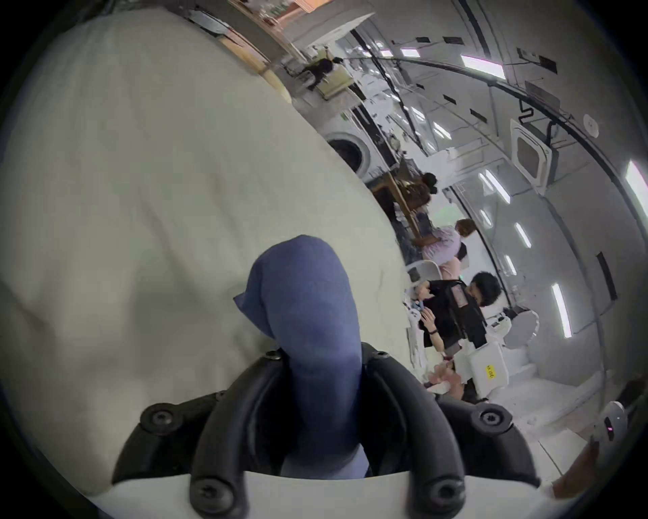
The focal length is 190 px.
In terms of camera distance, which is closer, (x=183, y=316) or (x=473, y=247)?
(x=183, y=316)

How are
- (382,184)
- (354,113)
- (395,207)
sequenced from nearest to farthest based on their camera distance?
1. (354,113)
2. (382,184)
3. (395,207)

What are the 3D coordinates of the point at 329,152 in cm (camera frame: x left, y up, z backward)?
(-2.5, 50.6, -81.9)

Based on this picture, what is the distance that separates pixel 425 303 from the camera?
1224 millimetres

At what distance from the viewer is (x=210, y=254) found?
0.643ft

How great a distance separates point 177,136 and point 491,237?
31.019 ft

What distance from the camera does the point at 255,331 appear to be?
0.21 m

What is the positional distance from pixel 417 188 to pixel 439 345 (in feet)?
4.50

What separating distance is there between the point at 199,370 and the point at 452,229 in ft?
6.29

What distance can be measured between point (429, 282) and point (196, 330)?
1445 mm

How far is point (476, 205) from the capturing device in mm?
6297

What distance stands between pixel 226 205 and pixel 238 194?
0.04 metres

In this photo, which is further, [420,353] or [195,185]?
[420,353]

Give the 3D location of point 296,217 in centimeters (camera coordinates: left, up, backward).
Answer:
(5.5, 8.4, -37.0)

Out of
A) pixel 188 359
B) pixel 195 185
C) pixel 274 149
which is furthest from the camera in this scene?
pixel 274 149

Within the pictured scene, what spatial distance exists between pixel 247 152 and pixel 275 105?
0.41 metres

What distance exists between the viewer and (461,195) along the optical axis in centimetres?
667.9

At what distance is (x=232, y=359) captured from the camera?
0.17m

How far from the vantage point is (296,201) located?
39.4 centimetres

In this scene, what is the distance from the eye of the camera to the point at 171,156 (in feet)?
0.56

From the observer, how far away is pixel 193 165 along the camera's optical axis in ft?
0.66

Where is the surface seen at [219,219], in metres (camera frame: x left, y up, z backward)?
(0.134, 0.052, -0.220)

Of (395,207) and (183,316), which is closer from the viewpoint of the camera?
(183,316)
